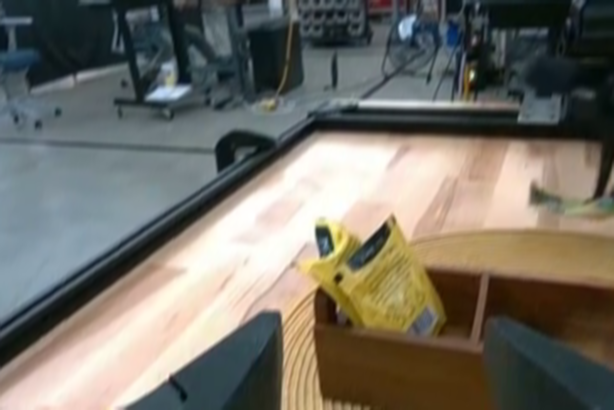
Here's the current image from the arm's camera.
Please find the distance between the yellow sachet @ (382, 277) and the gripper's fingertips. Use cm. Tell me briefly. The fingertips are 17.9 cm from the yellow sachet @ (382, 277).
